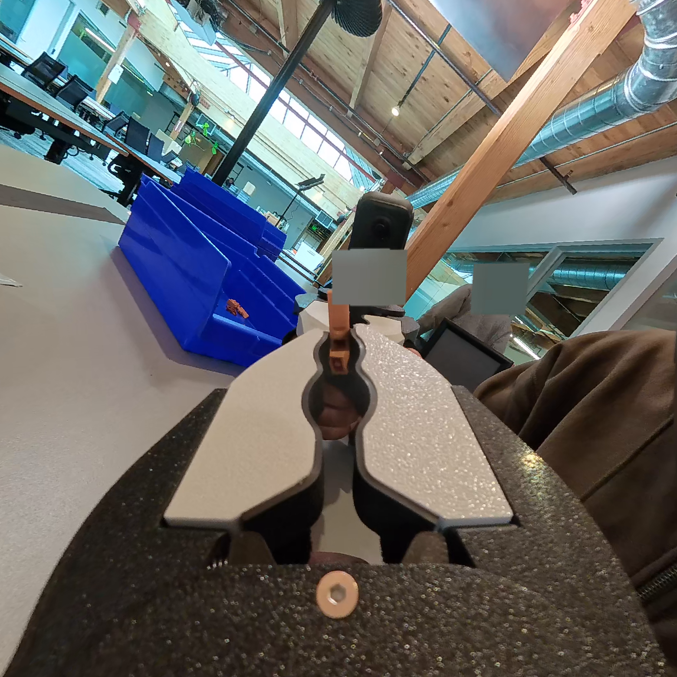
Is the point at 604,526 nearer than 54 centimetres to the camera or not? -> Yes.
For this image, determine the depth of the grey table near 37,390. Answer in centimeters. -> 19.6 centimetres.
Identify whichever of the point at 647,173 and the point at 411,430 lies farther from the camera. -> The point at 647,173.
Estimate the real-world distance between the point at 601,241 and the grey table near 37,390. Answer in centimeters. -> 339.6 centimetres.
